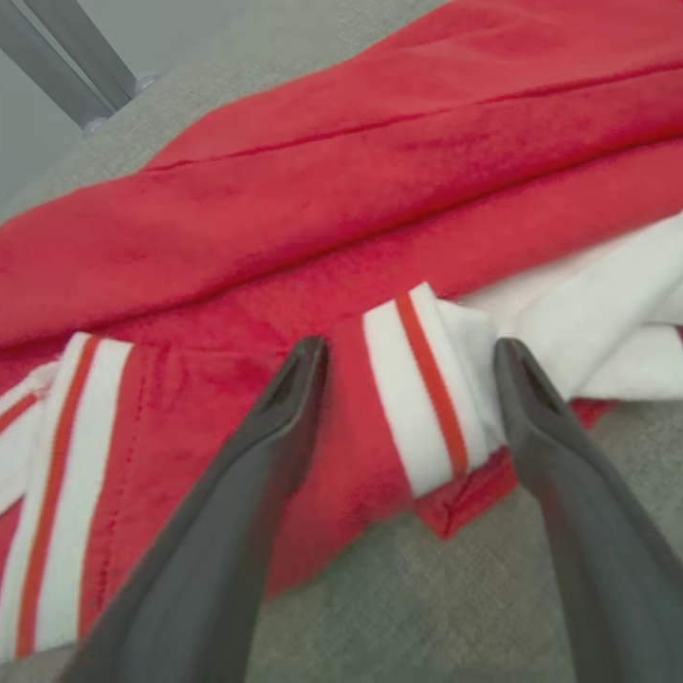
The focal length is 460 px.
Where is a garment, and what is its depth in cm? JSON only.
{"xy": [534, 124], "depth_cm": 11.2}
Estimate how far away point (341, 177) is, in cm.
11.3
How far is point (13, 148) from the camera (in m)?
0.433
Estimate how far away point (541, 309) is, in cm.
10.5
